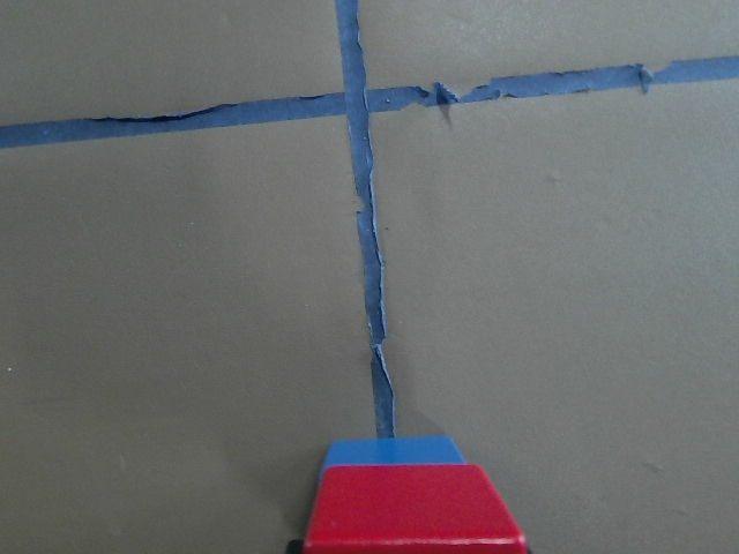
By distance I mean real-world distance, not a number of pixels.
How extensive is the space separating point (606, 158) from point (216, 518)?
0.222 meters

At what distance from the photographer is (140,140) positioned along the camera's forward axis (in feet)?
0.758

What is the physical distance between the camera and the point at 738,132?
0.230 m

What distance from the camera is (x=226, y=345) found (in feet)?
0.737

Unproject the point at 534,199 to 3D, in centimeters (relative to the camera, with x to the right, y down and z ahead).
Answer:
(7.0, -3.5, 22.9)

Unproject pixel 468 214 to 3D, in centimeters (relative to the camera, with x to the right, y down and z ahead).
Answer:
(4.2, -2.8, 22.8)

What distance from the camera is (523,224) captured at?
8.97 inches

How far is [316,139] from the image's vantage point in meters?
0.231

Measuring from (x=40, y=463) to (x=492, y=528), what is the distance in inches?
7.46

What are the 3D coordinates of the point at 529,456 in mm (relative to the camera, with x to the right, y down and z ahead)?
(65, 73, 221)

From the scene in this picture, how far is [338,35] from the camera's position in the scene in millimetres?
234

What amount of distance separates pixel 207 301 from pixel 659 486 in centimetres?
20.2

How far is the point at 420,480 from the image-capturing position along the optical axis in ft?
0.517

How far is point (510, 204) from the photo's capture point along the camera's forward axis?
0.229m

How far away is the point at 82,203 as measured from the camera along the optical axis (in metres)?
0.229

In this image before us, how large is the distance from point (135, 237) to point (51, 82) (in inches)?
3.10

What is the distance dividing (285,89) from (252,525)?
184 mm

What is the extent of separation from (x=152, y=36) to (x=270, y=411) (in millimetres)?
171
